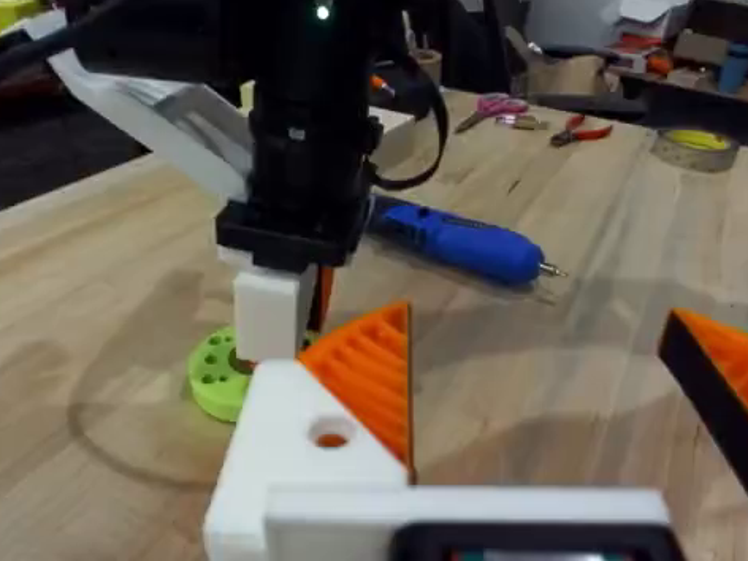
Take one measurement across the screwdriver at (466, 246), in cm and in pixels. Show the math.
True size ≈ 4.4 cm
Edge pixels: (459, 267), (475, 220)
Size in pixels = √((475 - 459)² + (267 - 220)²) = 50 px
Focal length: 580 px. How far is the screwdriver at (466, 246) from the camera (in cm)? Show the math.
Distance = focal length × true size / size in pixels = 580 × 4.4 / 50 = 51.0 cm
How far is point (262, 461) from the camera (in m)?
0.121
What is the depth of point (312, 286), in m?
0.322
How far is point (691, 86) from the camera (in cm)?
199.1
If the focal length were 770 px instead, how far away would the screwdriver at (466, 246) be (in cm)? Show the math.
Distance = focal length × true size / size in pixels = 770 × 4.4 / 50 = 67.8 cm
